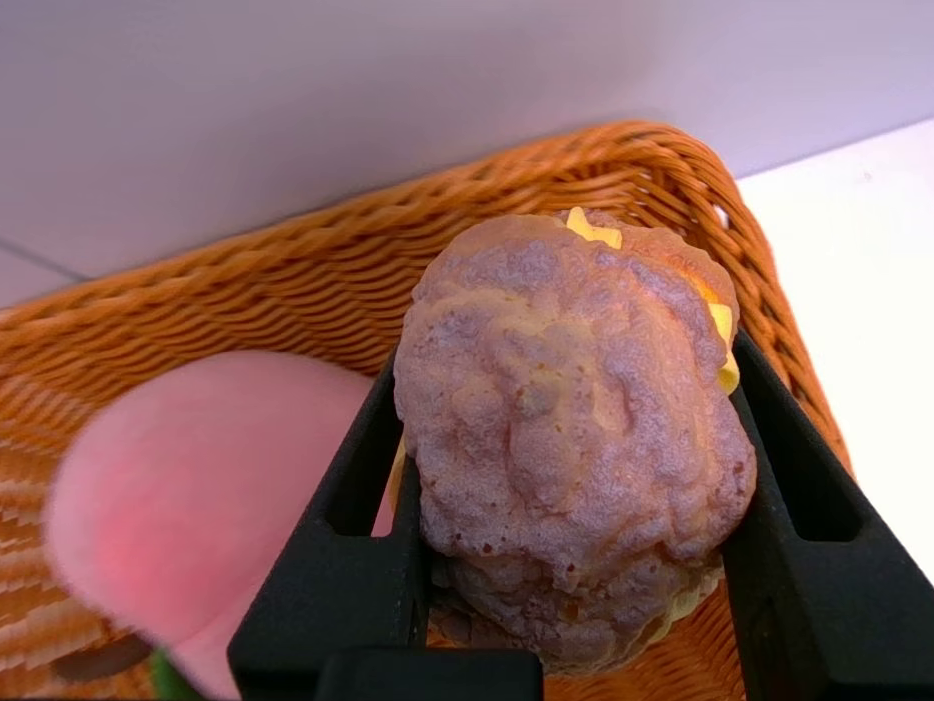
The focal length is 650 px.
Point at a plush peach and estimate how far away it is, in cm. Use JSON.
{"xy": [196, 461], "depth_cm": 18.2}
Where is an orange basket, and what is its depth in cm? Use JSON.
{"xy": [298, 288], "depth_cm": 22.3}
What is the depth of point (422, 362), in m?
0.10
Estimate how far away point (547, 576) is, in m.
0.09
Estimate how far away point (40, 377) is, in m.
0.23
